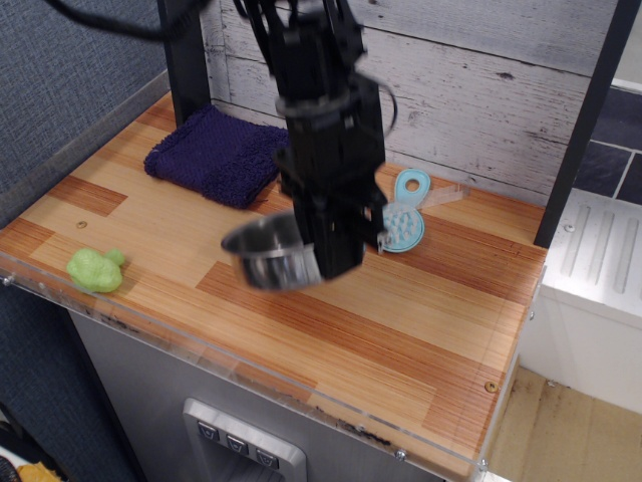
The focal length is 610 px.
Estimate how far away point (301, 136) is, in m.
0.326
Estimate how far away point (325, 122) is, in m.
0.317
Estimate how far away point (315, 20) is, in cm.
31.5
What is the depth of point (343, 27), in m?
0.299
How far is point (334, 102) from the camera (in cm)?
30.8
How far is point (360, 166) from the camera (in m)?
0.342
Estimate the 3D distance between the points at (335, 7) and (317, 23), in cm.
2.4
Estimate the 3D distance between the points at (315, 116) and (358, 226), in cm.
6.2
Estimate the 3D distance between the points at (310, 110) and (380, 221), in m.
0.067
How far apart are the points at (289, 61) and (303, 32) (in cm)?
1.6
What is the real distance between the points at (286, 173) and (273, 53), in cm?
9.5
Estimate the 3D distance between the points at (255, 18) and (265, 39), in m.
0.014
